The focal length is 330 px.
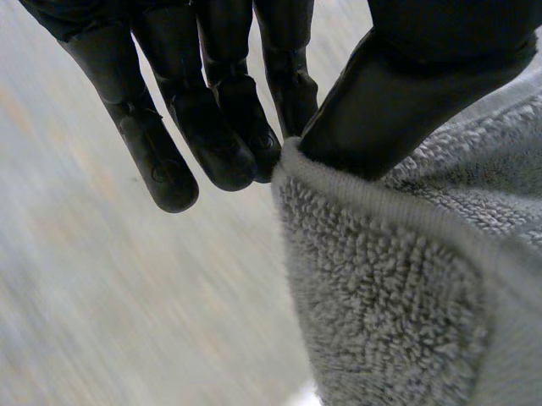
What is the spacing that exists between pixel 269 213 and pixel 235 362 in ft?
0.751

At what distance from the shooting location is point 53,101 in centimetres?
47.3

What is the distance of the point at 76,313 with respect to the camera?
445 millimetres

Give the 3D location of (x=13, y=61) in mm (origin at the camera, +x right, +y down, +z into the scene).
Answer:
(-364, -204, 465)

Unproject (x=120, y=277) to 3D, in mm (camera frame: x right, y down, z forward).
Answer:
(-212, 100, 465)

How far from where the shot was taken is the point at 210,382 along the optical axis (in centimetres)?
47.3

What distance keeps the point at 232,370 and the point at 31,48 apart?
1.804 feet

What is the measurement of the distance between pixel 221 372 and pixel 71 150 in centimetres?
38.5

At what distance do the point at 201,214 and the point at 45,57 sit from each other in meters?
0.320

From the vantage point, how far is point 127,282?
466 mm

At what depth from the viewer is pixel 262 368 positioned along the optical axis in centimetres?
49.4

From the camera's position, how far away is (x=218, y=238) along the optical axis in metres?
0.508

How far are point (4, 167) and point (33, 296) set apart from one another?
178 mm

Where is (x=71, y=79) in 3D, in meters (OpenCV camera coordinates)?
(-0.294, -0.187, 0.484)

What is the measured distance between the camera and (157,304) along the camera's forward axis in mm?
472

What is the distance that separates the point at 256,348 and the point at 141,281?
0.195 meters

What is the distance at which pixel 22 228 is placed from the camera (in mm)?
443

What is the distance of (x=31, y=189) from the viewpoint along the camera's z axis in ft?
1.483
